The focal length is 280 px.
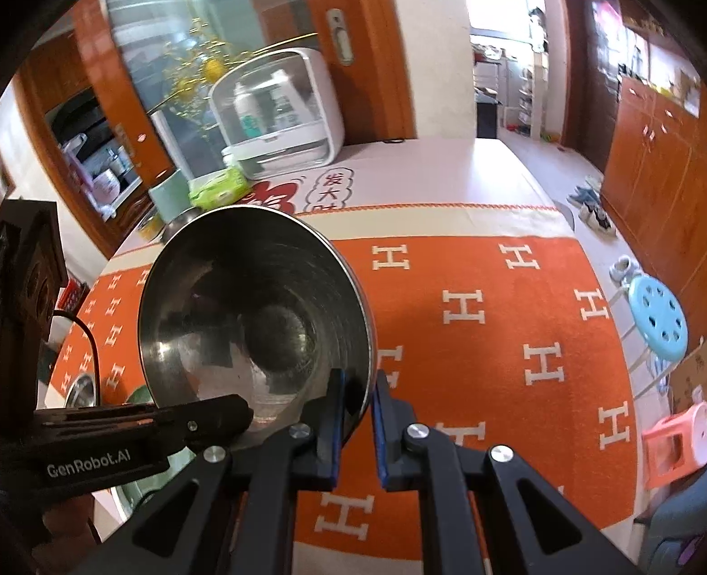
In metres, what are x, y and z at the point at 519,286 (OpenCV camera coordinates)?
(0.197, -0.004, 0.286)

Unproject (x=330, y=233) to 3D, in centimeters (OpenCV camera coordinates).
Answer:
(-3.5, -8.2, 41.6)

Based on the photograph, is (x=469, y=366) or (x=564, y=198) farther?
(x=564, y=198)

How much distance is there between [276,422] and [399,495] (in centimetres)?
13.7

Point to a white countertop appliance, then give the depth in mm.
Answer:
(283, 125), 521 mm

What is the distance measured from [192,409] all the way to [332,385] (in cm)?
7.0

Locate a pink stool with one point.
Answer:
[681,441]

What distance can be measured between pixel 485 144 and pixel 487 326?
0.514 meters

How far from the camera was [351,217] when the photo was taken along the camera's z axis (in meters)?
0.433

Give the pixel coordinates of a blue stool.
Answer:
(656, 322)

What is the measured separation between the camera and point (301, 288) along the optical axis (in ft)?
0.475

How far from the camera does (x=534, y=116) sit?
6.696ft

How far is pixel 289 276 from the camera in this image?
144 mm

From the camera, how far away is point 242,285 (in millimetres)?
149

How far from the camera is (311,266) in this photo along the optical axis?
0.437ft

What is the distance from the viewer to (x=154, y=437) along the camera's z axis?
66 millimetres

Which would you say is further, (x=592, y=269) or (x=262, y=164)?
(x=262, y=164)

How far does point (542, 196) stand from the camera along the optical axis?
1.273 ft

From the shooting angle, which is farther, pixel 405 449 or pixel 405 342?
pixel 405 342

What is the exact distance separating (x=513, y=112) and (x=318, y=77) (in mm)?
2970
